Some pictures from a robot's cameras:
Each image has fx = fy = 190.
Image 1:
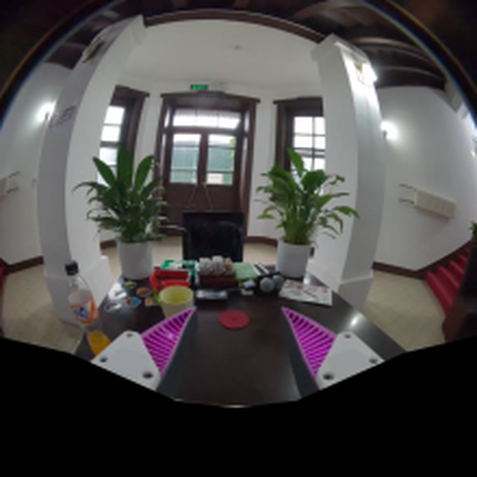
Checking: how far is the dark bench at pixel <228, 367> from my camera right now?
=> 0.35 meters
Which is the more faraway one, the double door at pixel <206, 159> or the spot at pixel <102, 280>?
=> the double door at pixel <206, 159>
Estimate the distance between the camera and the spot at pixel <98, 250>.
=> 1.35 meters
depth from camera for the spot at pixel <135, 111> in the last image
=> 2.64 meters
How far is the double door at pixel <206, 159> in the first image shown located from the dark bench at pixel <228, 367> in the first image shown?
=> 3.81 meters
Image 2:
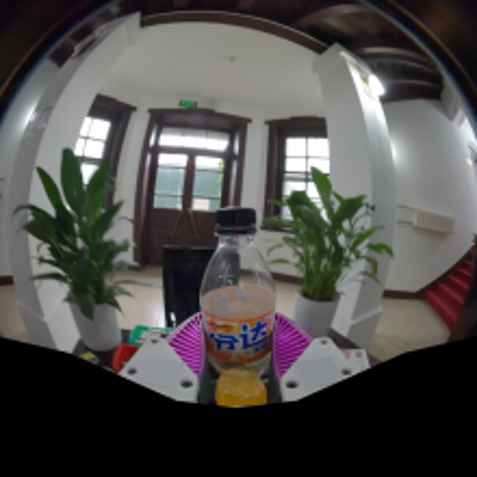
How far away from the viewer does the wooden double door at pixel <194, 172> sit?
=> 3.41 meters
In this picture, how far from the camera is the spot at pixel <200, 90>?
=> 2.53 meters
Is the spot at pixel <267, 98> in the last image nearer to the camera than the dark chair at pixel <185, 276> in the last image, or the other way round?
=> the dark chair at pixel <185, 276> in the last image
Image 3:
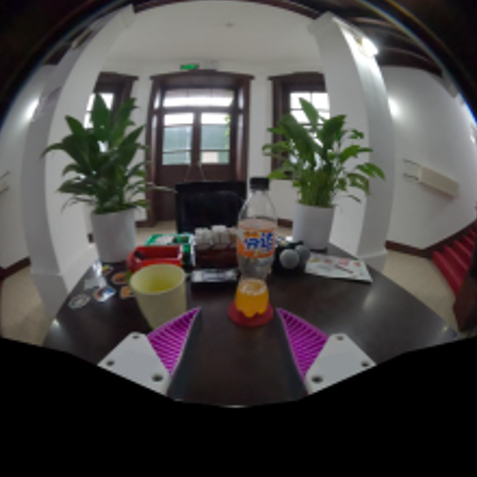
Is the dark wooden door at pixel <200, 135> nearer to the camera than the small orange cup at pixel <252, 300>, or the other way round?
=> the small orange cup
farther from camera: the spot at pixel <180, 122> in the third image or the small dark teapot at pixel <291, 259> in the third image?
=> the spot at pixel <180, 122> in the third image
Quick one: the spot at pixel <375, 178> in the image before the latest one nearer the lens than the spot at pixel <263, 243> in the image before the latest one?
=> yes
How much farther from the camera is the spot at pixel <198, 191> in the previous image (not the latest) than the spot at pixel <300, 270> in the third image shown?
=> 2.99 meters
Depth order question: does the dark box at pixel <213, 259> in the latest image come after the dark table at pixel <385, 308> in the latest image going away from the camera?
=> yes
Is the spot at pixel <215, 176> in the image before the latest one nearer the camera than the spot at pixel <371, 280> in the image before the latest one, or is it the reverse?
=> the spot at pixel <371, 280> in the image before the latest one
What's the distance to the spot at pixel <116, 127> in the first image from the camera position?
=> 2.64 meters
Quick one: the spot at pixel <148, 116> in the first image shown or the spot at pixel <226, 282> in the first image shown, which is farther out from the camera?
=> the spot at pixel <148, 116> in the first image shown
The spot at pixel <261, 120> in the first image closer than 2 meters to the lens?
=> no
